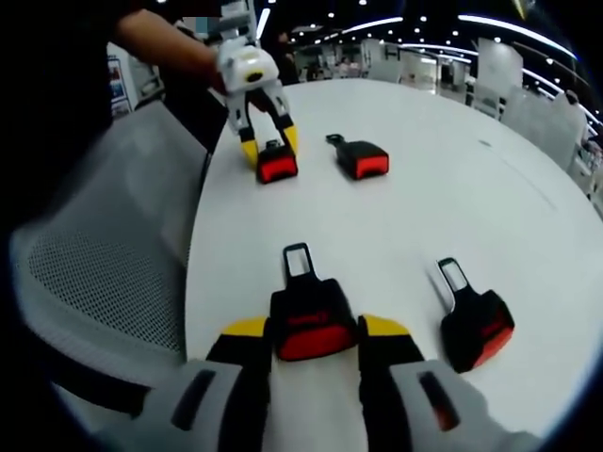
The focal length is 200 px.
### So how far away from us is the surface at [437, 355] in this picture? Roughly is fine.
It's about 4 inches away.

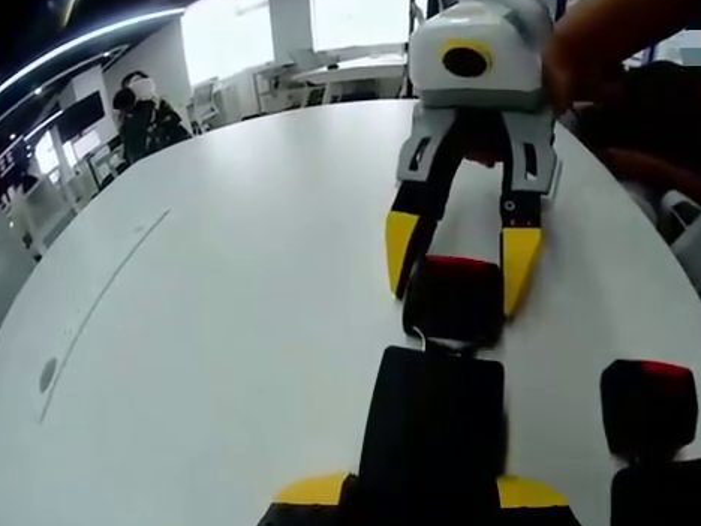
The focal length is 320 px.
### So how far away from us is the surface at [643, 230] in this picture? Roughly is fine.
It's about 8 inches away.

